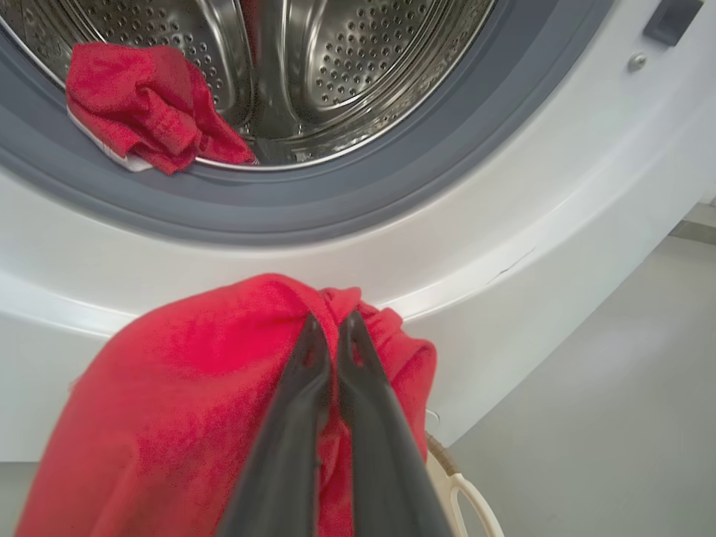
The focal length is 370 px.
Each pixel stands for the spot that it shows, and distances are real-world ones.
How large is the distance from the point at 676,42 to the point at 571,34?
0.050 meters

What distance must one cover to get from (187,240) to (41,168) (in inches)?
3.15

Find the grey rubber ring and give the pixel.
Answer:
(78,195)

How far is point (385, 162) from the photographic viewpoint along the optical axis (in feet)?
0.691

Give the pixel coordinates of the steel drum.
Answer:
(363,67)

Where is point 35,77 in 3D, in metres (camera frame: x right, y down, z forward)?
(-0.189, -0.113, 0.199)

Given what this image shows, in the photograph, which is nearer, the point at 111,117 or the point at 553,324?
the point at 111,117

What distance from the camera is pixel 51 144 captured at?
0.192 meters

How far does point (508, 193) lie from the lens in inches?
8.76

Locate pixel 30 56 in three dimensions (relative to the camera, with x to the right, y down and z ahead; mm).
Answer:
(-189, -124, 194)

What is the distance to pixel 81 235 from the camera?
0.644ft

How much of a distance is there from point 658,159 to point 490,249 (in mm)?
100

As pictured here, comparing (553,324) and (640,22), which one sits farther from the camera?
(553,324)

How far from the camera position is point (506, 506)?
450 millimetres

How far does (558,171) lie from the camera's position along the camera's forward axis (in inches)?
8.41

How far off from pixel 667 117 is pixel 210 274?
0.268m

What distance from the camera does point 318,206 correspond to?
215 mm

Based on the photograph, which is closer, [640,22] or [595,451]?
[640,22]

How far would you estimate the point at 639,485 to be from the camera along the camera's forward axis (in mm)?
520
